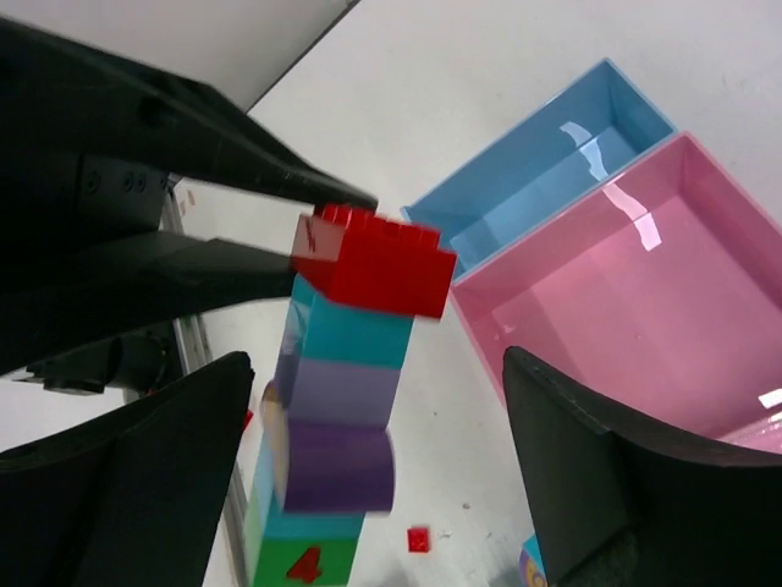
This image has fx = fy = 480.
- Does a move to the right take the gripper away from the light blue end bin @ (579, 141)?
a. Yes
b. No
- b
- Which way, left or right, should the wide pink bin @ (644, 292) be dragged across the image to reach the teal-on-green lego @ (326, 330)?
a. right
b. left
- b
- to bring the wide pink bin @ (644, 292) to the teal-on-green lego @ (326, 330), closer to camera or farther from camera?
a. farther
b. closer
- b
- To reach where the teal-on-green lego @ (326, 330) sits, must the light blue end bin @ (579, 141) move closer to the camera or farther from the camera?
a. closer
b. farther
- a
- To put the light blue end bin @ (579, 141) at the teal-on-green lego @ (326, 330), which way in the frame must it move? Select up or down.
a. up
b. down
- b
